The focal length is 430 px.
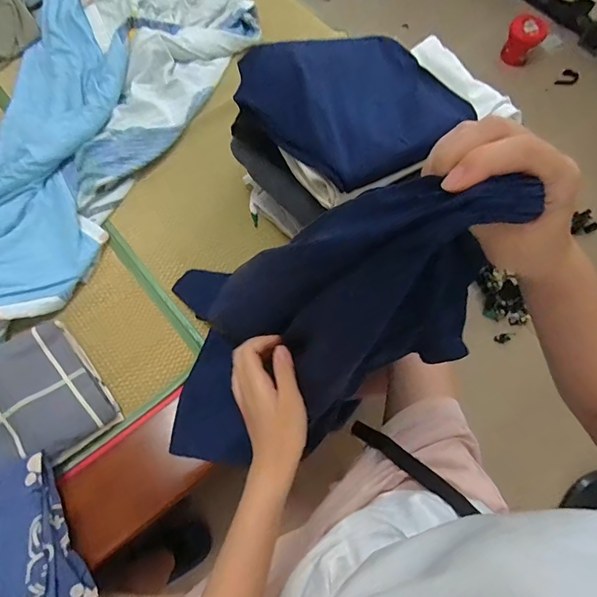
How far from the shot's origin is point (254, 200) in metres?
0.817

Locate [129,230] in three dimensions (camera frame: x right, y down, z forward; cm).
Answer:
(-31.7, -12.8, 79.9)

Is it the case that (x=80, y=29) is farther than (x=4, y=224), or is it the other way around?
(x=80, y=29)

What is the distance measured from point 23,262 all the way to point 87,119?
0.308 m

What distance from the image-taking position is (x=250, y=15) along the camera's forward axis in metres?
0.993

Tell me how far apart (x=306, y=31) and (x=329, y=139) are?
61.9 centimetres

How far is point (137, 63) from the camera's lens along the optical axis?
0.871m

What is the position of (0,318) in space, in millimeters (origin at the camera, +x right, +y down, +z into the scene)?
(-475, 32, 679)

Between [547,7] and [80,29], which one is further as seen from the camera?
[547,7]

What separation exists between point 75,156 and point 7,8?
449 mm

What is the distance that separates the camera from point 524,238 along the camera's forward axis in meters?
0.243

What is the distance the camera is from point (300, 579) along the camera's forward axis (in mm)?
436

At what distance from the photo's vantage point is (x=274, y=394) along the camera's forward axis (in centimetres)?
38.7

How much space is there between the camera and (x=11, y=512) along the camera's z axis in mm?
539

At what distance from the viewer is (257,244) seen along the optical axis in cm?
79.1

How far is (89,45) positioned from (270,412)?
98.9 centimetres

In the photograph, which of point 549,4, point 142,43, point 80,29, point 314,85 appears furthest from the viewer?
point 549,4

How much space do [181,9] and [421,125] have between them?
2.397ft

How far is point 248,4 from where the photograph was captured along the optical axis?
986 millimetres

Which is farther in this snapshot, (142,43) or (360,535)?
(142,43)

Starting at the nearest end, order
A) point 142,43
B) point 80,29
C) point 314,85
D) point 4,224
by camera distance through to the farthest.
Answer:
point 314,85, point 4,224, point 142,43, point 80,29

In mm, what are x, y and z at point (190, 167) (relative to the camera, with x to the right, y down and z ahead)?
(-213, -257, 840)
